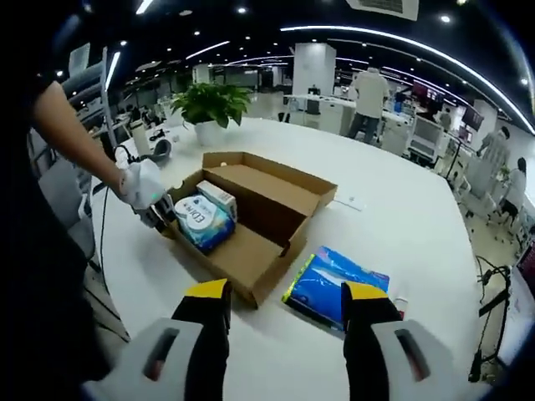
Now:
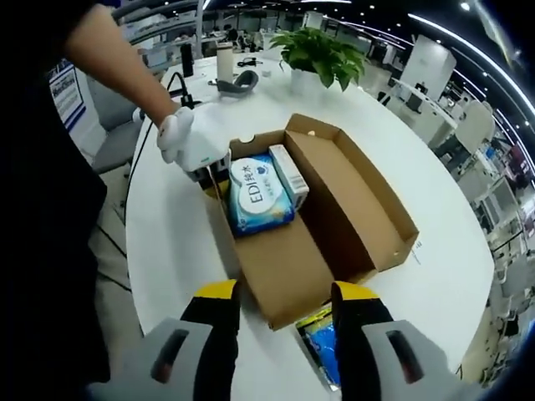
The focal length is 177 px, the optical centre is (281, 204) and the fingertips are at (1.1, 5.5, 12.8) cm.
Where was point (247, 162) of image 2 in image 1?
[184, 201]
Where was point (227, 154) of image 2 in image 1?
[168, 197]
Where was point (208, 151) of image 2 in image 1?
[156, 187]
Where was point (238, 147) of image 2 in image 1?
[175, 193]
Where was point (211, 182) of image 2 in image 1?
[164, 224]
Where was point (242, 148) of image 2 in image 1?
[177, 193]
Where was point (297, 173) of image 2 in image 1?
[222, 192]
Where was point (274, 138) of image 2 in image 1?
[197, 177]
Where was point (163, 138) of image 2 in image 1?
[124, 184]
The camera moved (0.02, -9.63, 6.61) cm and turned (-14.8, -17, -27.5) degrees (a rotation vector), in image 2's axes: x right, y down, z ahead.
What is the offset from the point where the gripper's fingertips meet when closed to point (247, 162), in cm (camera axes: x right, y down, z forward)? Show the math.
In image 1: (184, 201)
Lens distortion: too large to triangulate
Estimated depth ≈ 30.0 cm
Right of the camera ≈ -6.0 cm
Down from the camera ≈ -7.4 cm
Offset = (right, down, depth) − fingertips = (-6.0, -7.4, 30.0) − (1.1, 5.5, 12.8) = (-7.1, -12.9, 17.2) cm
Between the fingers? no
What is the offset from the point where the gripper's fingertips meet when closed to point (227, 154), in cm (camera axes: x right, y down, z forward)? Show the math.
In image 1: (168, 197)
Lens distortion: too large to triangulate
Estimated depth ≈ 26.2 cm
Right of the camera ≈ -8.4 cm
Down from the camera ≈ -7.8 cm
Offset = (right, down, depth) − fingertips = (-8.4, -7.8, 26.2) − (1.1, 5.5, 12.8) = (-9.5, -13.3, 13.4) cm
Between the fingers? no
